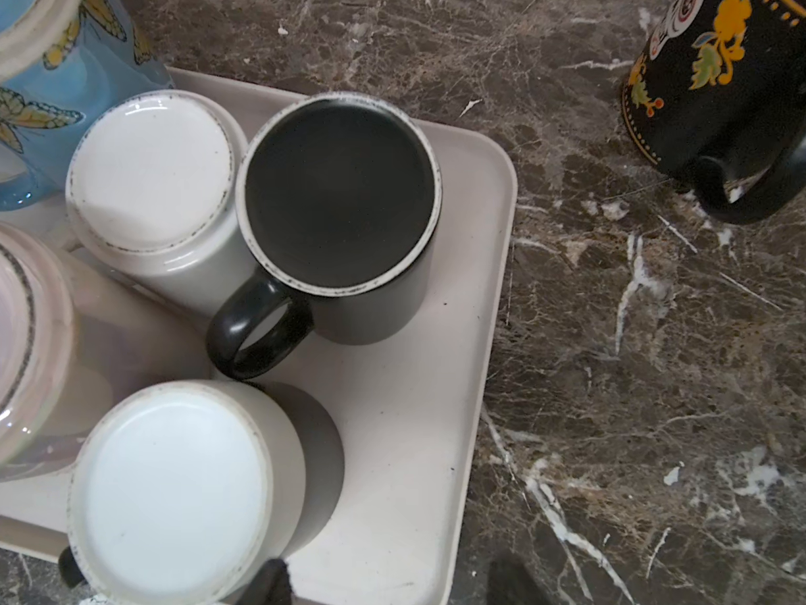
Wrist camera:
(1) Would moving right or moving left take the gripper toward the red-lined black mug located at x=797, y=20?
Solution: right
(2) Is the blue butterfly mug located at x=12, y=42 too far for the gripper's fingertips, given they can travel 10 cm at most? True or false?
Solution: true
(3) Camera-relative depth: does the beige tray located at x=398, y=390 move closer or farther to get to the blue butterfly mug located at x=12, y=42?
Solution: closer
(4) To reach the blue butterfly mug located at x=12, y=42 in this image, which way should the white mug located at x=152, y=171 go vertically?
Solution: up
